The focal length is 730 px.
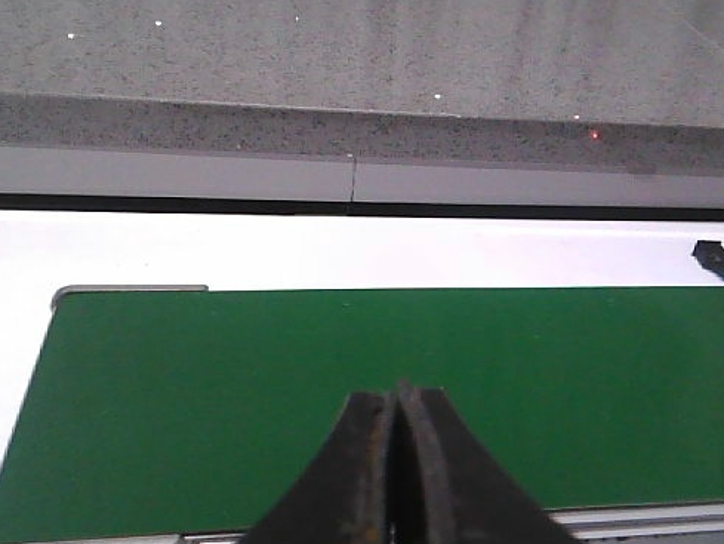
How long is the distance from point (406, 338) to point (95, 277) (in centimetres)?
24.9

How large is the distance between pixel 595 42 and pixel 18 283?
1.853 ft

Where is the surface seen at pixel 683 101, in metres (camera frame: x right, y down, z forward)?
(0.276, -0.146, 0.620)

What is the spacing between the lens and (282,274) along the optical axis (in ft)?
1.776

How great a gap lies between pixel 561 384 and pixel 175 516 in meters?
0.196

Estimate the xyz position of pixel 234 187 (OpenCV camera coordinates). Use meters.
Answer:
(-0.102, -0.068, 0.593)

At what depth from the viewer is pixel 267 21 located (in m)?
0.682

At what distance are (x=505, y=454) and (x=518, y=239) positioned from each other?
30.0 cm

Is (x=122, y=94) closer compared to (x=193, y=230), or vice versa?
(x=122, y=94)

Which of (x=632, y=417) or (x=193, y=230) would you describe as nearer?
(x=632, y=417)

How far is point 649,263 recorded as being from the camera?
59.0 centimetres

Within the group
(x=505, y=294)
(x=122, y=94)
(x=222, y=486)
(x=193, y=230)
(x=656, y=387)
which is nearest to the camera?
(x=222, y=486)

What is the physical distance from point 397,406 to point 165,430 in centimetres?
24.9

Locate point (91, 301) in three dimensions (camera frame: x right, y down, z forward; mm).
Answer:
(-143, 16, 394)

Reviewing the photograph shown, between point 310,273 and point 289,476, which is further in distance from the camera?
point 310,273

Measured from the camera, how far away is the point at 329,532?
71 millimetres

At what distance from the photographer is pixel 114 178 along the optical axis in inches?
22.74

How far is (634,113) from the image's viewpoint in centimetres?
59.1

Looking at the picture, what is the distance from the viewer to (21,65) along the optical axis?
55.5 centimetres

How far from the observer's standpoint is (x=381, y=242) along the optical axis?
0.584 meters

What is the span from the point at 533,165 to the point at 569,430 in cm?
29.9

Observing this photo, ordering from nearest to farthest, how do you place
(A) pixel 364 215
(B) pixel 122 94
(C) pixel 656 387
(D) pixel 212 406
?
(D) pixel 212 406 → (C) pixel 656 387 → (B) pixel 122 94 → (A) pixel 364 215

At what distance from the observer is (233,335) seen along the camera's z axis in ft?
1.255
